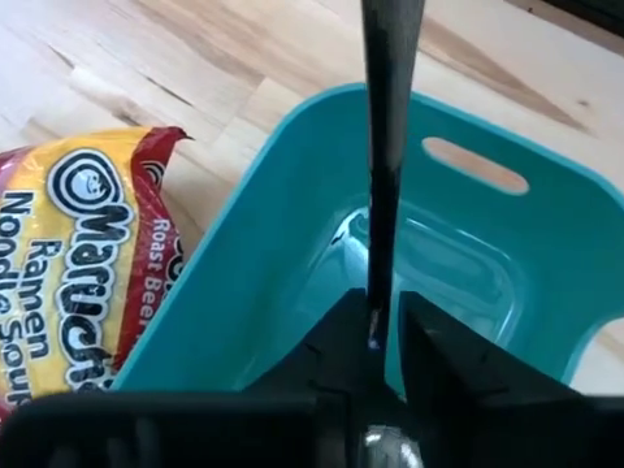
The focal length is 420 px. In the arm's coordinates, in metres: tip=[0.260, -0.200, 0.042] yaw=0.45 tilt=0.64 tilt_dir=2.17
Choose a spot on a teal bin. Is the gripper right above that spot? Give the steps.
Teal bin: pixel (531, 261)
Where the gripper would land: (388, 324)
Error right in the picture ~ 0.052 m
Error up in the picture ~ 0.020 m
Picture right, in the arm's axes = (cos(yaw), sin(yaw)) = (cos(0.45), sin(0.45)) = (0.900, 0.435)
Picture up, in the arm's axes = (-sin(yaw), cos(yaw)) = (-0.435, 0.900)
Move = error right * picture right + error up * picture up = 0.052 * (0.900, 0.435) + 0.020 * (-0.435, 0.900) = (0.038, 0.041) m
Target = tip + move = (0.260, -0.200) + (0.038, 0.041) = (0.298, -0.159) m
Length of the move = sqrt(0.038**2 + 0.041**2) = 0.056 m
Lined up (within 0.02 m)? 0.056 >= 0.02, so no
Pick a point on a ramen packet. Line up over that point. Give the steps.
Ramen packet: pixel (56, 255)
Where the gripper would land: (388, 324)
Error right in the picture ~ -0.098 m
Error up in the picture ~ 0.016 m
Picture right, in the arm's axes = (cos(yaw), sin(yaw)) = (cos(0.45), sin(0.45)) = (0.900, 0.435)
Picture up, in the arm's axes = (-sin(yaw), cos(yaw)) = (-0.435, 0.900)
Move = error right * picture right + error up * picture up = -0.098 * (0.900, 0.435) + 0.016 * (-0.435, 0.900) = (-0.095, -0.028) m
Target = tip + move = (0.260, -0.200) + (-0.095, -0.028) = (0.165, -0.228) m
Length of the move = sqrt((-0.095)**2 + (-0.028)**2) = 0.099 m
Lined up before moving (within 0.02 m)? 0.099 >= 0.02, so no
